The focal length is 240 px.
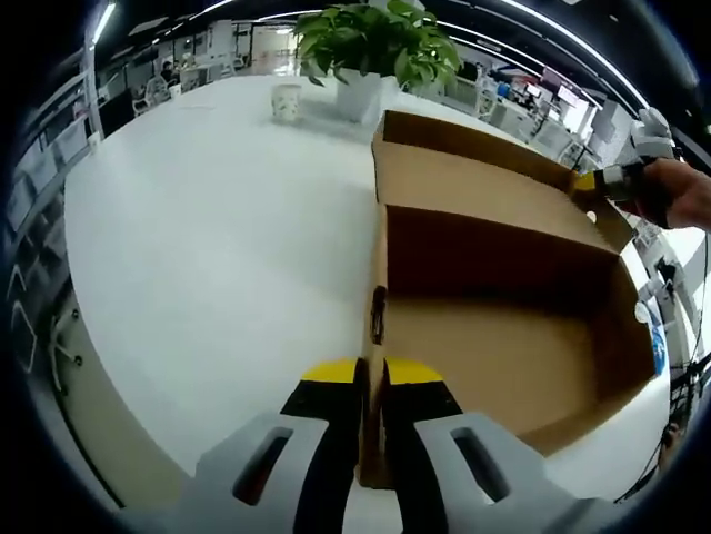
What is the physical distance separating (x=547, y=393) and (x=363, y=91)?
1.848ft

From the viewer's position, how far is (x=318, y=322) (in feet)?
0.60

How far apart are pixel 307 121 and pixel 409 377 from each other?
1.711 ft

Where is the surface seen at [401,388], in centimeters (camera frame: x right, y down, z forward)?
(1.4, 5.0, 8.0)

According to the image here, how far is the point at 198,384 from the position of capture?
12.9 cm

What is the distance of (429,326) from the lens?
0.600ft

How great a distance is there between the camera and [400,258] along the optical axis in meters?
0.17

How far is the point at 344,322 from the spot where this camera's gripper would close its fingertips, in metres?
0.06

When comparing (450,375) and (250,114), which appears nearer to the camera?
(450,375)

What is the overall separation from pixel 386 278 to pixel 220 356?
0.477 feet

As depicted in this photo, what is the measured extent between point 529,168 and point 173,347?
17.64 inches

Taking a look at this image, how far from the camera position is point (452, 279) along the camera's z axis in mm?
190

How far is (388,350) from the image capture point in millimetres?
168

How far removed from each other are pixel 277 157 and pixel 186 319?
27.6cm

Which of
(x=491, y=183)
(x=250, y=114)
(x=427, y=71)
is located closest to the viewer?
(x=491, y=183)

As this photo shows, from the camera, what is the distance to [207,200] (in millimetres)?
252

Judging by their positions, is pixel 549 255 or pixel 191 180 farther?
pixel 191 180

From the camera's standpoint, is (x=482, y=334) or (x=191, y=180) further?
(x=191, y=180)

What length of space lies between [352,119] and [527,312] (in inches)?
19.65

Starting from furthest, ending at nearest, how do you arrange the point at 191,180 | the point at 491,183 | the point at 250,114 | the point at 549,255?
the point at 250,114 → the point at 191,180 → the point at 491,183 → the point at 549,255

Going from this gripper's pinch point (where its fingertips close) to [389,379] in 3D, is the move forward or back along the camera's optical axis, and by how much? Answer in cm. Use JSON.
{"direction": "back", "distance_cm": 3.7}

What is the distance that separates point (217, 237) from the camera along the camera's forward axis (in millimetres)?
218

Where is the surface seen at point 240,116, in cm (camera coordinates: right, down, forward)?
(-32.0, -36.3, 46.2)

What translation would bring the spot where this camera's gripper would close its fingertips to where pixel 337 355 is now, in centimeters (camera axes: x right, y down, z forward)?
(-1.9, 2.3, 4.3)

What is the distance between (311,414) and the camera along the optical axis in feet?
0.21

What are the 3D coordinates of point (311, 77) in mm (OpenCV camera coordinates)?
(-132, -442, 442)

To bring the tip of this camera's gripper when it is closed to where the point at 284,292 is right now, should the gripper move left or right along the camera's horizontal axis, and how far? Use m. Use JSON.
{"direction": "left", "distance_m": 0.067}
